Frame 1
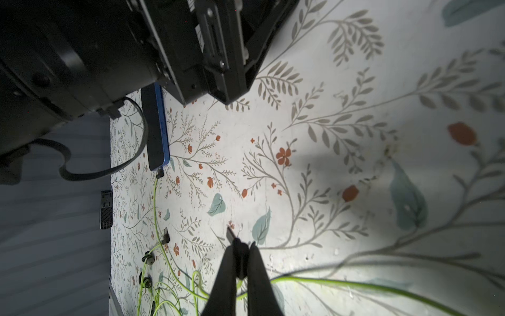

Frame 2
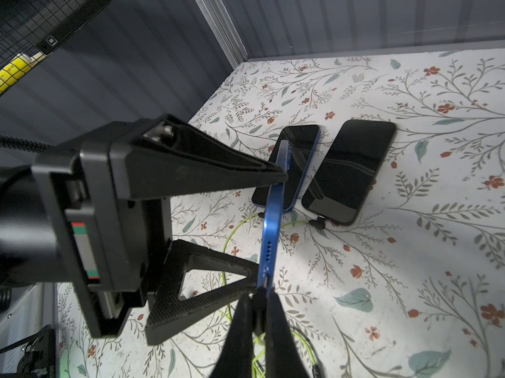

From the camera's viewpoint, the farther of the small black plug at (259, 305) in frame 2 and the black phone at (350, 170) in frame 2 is the black phone.
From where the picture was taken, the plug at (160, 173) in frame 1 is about 27.2 cm away.
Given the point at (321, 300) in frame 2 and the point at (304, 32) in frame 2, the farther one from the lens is the point at (304, 32) in frame 2.
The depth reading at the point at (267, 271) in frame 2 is 9.9 cm.
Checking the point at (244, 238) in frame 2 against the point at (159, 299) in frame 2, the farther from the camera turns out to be the point at (244, 238) in frame 2.
